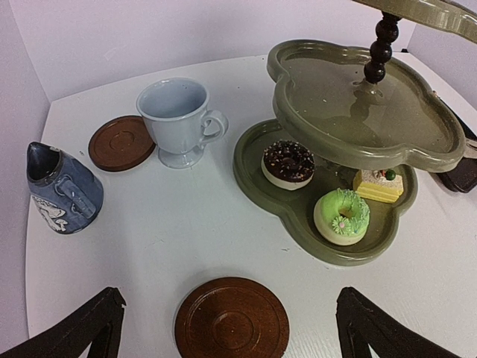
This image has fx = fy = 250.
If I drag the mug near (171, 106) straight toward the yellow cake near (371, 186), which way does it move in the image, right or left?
right

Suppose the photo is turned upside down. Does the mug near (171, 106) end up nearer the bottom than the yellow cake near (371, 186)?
yes

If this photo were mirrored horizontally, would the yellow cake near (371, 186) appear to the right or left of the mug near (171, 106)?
left

